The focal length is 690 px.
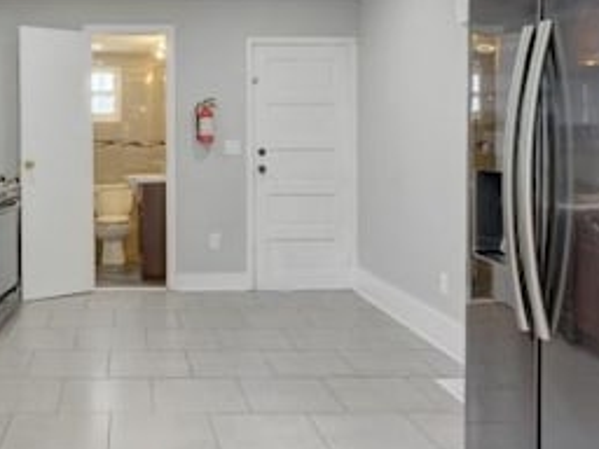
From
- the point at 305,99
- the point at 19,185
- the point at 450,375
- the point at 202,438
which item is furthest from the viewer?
the point at 305,99

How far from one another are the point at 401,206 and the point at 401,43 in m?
1.11

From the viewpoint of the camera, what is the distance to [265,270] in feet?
18.8

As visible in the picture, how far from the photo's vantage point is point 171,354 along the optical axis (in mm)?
3932

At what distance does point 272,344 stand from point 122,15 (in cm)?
279

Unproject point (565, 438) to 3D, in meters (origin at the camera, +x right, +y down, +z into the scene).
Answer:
(0.57, 0.47, 1.83)

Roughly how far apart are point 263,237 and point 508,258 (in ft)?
12.9

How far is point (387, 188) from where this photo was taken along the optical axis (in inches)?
206

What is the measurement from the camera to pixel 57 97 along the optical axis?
4.84 metres

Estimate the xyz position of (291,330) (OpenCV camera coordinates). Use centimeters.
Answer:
(-9, 66, 459)

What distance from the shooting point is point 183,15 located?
5.31 metres

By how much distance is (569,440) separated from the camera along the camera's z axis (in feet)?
5.94

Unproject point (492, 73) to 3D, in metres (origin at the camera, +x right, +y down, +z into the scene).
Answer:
(0.49, -0.41, 1.98)

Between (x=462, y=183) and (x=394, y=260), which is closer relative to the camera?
(x=462, y=183)

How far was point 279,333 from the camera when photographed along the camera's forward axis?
4515 millimetres

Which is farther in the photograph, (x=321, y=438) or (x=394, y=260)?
(x=394, y=260)

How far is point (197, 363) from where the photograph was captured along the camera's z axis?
380 cm

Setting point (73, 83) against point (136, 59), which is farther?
point (136, 59)

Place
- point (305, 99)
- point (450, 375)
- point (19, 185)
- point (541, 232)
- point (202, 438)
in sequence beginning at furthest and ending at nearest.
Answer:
point (305, 99)
point (19, 185)
point (450, 375)
point (202, 438)
point (541, 232)

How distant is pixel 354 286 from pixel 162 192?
5.73 feet

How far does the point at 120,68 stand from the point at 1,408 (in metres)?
4.65

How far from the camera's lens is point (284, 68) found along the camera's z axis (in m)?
5.60

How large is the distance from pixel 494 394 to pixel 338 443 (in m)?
1.01
